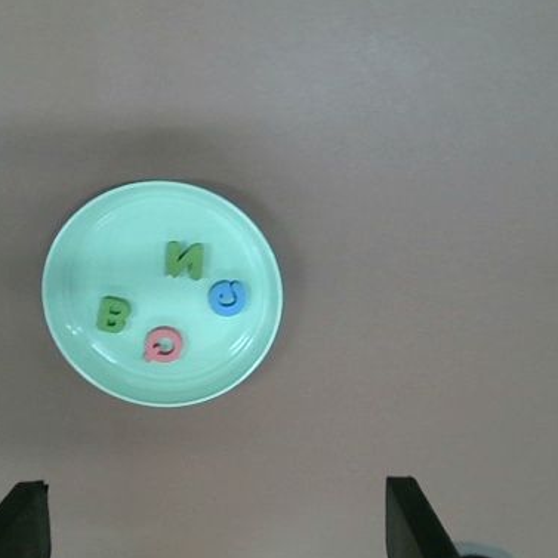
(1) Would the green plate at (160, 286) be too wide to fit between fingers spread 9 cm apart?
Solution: Yes.
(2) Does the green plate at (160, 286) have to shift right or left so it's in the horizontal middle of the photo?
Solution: Right.
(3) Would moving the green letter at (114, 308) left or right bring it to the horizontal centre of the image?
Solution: Right.
